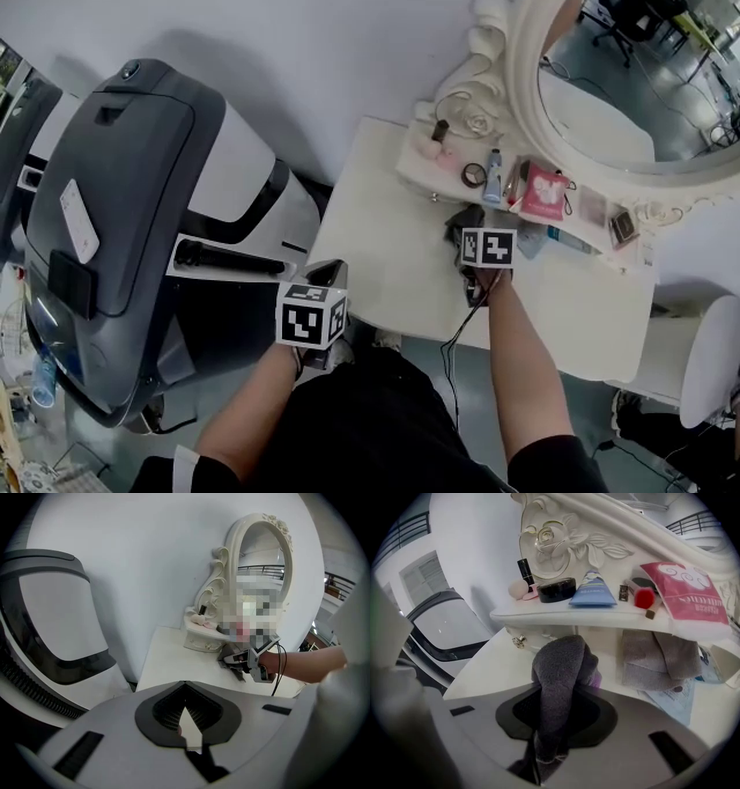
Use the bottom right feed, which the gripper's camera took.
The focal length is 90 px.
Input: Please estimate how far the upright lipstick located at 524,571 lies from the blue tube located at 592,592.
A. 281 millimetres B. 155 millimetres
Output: B
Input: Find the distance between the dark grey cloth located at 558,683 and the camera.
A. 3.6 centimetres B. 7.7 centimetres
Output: B
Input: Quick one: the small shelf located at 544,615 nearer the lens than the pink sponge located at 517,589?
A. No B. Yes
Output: B
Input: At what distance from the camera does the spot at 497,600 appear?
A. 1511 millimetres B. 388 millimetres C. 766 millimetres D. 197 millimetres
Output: B
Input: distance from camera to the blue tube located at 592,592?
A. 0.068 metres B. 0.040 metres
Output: A
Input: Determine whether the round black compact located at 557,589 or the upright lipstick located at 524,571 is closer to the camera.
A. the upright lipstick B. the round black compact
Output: B
